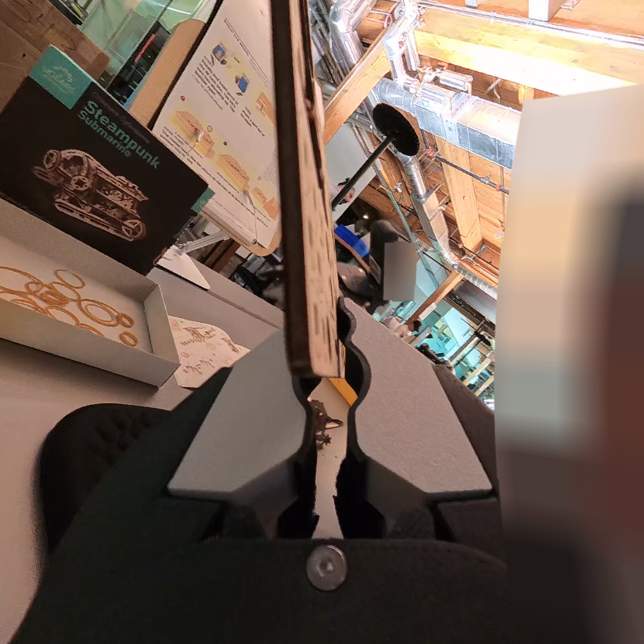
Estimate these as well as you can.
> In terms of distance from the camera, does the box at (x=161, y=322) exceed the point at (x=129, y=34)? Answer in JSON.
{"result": false}
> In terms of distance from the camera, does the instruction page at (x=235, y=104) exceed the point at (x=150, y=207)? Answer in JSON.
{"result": true}
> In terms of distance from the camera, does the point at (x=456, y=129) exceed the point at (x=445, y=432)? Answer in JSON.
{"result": true}
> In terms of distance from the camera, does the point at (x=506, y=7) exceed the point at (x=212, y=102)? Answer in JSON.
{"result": true}
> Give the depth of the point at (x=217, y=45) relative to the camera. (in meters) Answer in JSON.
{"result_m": 0.530}
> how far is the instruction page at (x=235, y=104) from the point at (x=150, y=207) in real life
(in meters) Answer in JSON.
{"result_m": 0.259}
